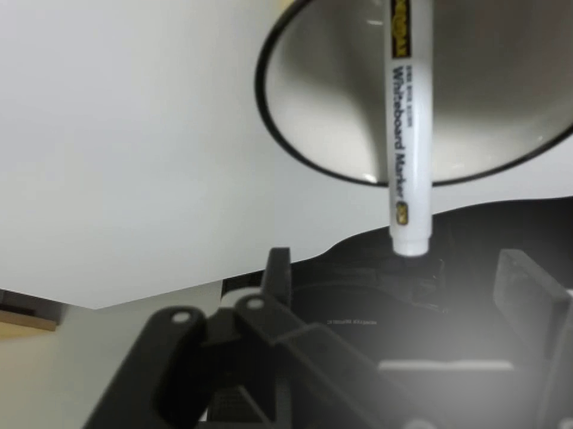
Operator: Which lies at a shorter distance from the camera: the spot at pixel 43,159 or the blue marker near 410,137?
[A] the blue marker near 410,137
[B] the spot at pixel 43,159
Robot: [A]
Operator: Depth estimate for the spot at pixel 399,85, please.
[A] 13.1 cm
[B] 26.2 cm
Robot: [A]
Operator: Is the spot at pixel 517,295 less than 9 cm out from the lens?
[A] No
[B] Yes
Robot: [A]
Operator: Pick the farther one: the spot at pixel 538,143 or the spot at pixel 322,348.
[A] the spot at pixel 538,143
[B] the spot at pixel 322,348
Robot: [A]
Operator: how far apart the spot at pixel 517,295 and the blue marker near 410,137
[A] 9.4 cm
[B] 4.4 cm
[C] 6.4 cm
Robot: [C]
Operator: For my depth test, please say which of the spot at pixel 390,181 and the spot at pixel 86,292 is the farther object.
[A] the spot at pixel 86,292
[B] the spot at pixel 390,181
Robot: [A]
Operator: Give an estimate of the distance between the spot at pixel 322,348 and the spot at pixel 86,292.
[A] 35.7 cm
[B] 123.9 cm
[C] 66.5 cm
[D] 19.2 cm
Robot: [C]
